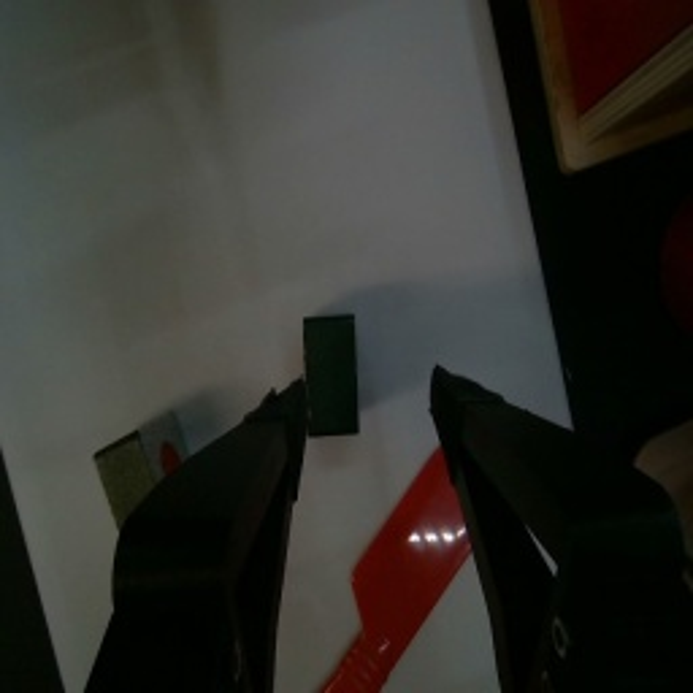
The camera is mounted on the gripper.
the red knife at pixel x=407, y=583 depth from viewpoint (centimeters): 21
